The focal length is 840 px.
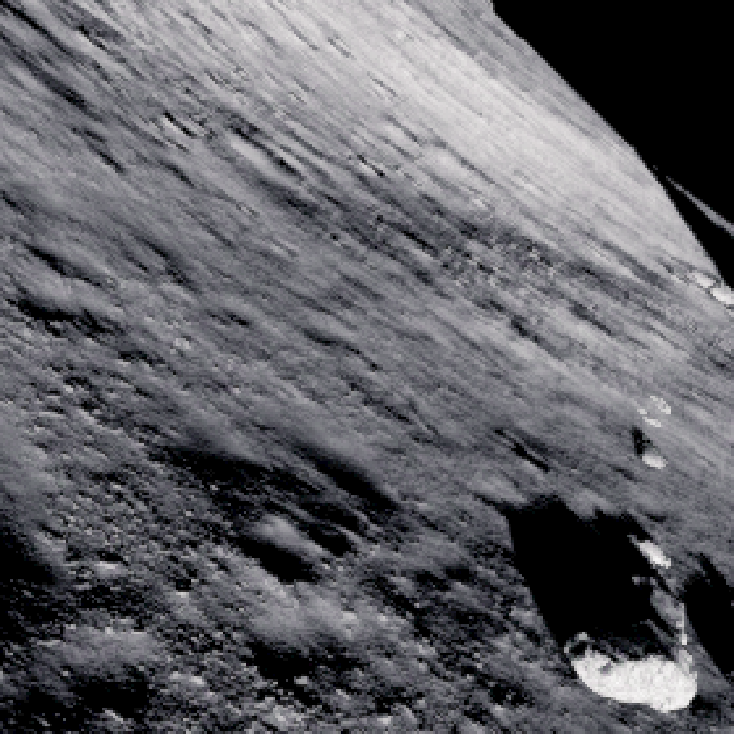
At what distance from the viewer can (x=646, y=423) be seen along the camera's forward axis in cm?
1633

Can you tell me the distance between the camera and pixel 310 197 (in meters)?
16.2

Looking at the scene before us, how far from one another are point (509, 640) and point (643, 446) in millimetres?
7773

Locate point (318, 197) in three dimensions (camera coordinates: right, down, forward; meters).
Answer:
(-0.91, -3.38, 16.45)

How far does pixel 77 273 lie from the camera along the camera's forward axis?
9259 millimetres

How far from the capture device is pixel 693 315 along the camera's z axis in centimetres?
2497

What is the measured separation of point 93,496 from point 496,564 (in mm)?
4615

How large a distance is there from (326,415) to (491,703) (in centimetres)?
386

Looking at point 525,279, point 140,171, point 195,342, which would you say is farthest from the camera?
point 525,279

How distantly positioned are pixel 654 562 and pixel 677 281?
1781 cm

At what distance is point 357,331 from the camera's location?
1263 cm

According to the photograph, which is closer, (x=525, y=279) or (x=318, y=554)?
(x=318, y=554)

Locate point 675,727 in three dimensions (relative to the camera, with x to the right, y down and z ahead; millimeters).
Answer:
(3195, 3679, 8705)

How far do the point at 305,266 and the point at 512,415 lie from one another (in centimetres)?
410

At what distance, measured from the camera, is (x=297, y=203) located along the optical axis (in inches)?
613

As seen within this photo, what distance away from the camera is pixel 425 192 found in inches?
813

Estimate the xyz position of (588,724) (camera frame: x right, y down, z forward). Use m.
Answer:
(2.08, 3.30, 7.91)

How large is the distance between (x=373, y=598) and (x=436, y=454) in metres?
3.44

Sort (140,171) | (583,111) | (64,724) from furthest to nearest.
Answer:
1. (583,111)
2. (140,171)
3. (64,724)

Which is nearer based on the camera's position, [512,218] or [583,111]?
[512,218]

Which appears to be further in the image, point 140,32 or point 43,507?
point 140,32

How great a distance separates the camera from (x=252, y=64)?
67.5 feet

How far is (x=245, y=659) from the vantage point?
6278 mm
